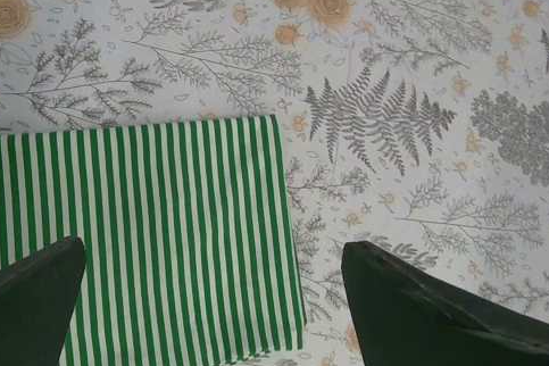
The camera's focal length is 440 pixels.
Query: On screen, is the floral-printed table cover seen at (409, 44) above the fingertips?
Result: Yes
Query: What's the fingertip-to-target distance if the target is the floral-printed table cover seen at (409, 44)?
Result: 36.7 centimetres
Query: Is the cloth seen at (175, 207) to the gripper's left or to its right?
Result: Left
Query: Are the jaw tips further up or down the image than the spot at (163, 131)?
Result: Down
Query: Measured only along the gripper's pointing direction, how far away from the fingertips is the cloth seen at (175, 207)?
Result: 13.0 centimetres
